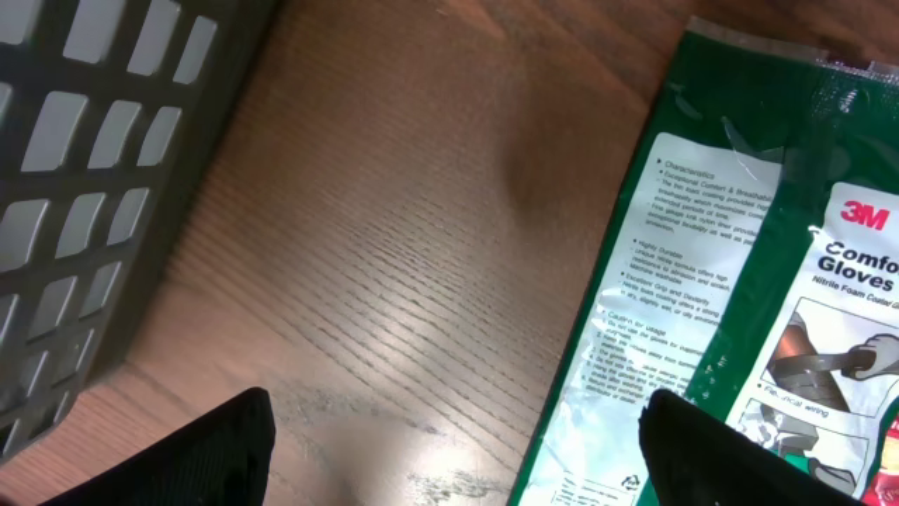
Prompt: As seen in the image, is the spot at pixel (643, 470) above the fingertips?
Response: No.

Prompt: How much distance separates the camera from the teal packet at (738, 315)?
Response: Around 7.4 in.

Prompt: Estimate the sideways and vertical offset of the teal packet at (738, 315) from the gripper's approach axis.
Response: It's 4.7 in right and 1.3 in down.

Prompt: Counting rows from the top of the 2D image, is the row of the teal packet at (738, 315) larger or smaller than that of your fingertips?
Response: The row number is smaller for the teal packet at (738, 315).

